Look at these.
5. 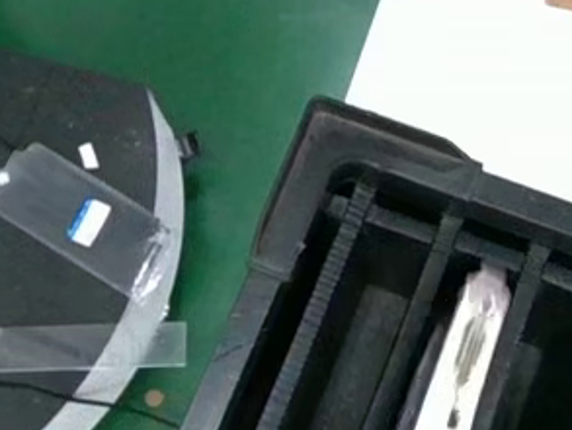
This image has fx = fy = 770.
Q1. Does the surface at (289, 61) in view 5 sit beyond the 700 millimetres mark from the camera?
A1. Yes

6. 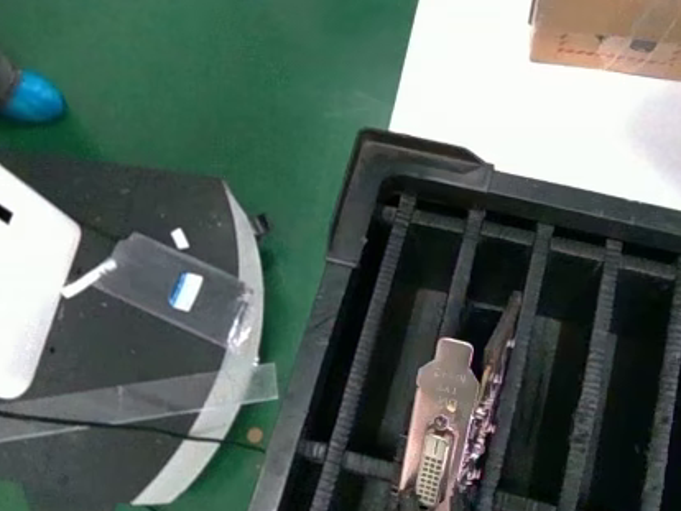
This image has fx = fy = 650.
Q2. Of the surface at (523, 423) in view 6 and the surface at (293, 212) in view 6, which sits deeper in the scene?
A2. It's the surface at (293, 212) in view 6.

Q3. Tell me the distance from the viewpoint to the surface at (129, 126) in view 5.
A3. The depth is 988 millimetres.

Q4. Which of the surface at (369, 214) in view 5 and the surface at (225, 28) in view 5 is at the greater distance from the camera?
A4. The surface at (225, 28) in view 5 lies farther out.

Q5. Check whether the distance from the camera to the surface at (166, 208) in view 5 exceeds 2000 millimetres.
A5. No

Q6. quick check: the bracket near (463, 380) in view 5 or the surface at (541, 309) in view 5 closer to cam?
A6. I'd say the bracket near (463, 380) in view 5.

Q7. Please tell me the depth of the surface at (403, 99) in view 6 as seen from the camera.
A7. 541 millimetres or so.

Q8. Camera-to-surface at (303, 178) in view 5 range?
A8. Roughly 313 millimetres.

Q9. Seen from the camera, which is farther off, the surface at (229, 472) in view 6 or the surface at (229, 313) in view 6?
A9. The surface at (229, 472) in view 6.

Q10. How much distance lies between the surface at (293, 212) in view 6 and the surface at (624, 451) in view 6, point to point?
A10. Roughly 980 millimetres.

